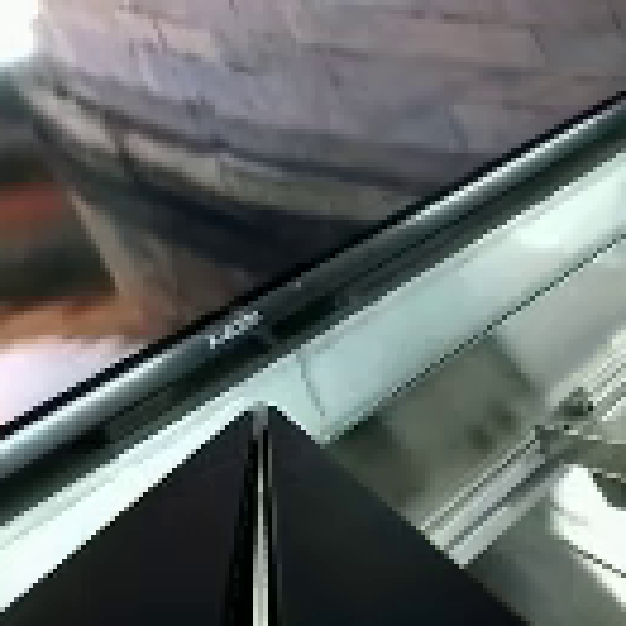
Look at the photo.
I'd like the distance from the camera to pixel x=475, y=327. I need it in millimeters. 538 millimeters.
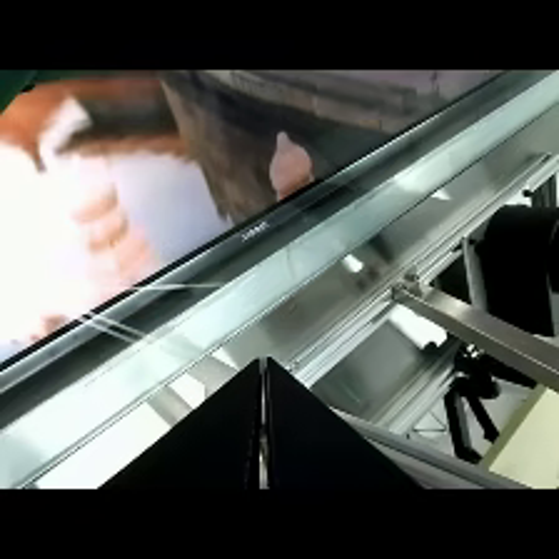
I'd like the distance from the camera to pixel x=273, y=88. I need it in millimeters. 468 millimeters.
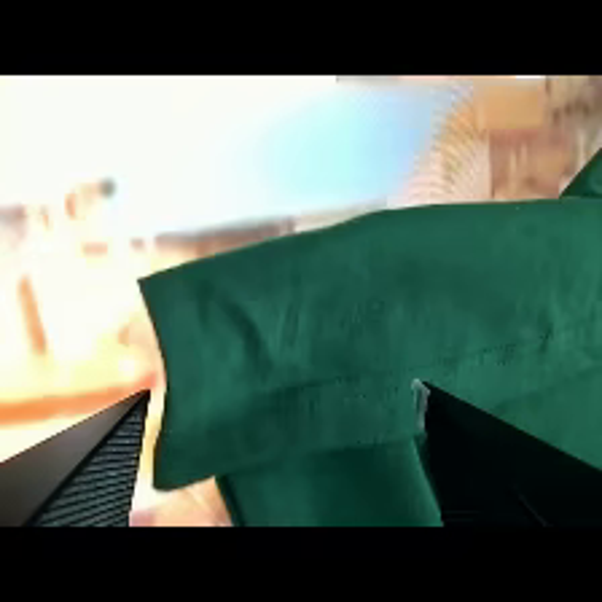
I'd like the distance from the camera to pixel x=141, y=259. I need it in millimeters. 197 millimeters.
